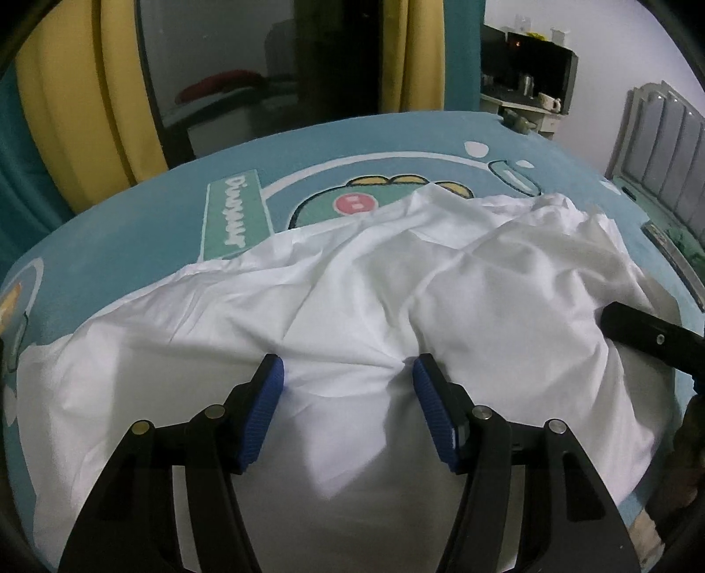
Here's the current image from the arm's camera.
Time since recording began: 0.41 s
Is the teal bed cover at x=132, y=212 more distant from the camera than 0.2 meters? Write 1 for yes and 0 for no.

1

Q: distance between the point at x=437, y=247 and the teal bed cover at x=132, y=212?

0.354 meters

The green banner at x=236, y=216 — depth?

0.224 meters

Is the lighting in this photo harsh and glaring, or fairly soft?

Fairly soft

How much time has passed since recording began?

0.41 s

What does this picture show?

A black gripper is touching a crumpled white cloth that lies on a teal patterned cover, with yellow and teal curtains behind.

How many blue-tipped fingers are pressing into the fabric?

Two

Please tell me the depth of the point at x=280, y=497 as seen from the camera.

0.087 meters

